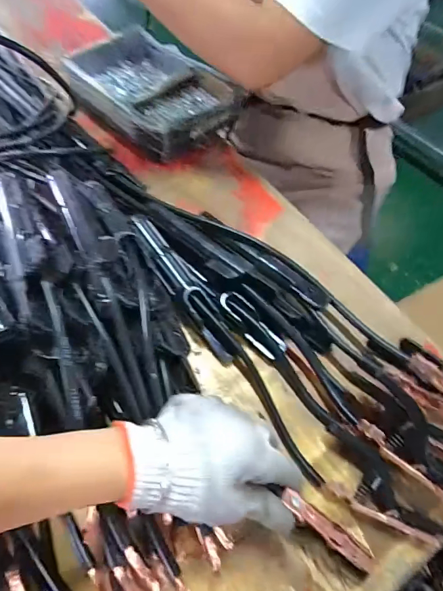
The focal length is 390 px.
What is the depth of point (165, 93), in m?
0.595
